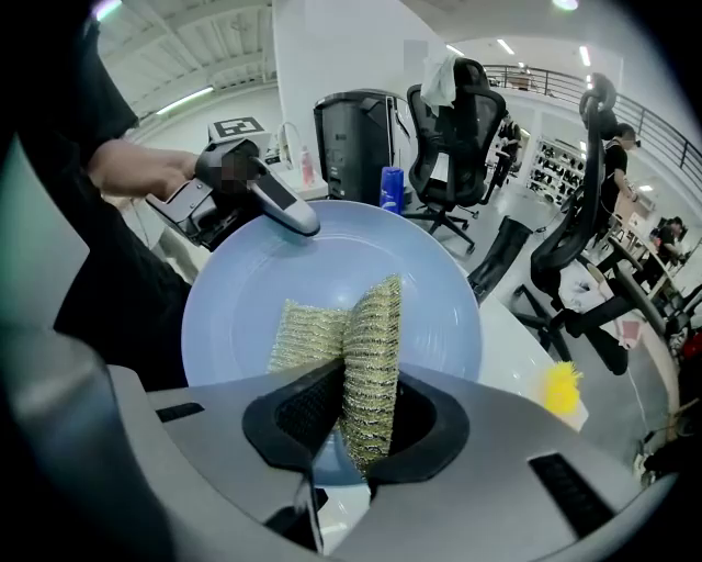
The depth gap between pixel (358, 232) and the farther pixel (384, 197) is 165 mm.
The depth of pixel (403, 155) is 1182 mm.
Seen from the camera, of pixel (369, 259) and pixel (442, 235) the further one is pixel (442, 235).
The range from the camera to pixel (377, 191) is 1284 mm.
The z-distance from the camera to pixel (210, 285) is 123 mm.
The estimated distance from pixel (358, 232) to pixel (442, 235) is 1386 mm.
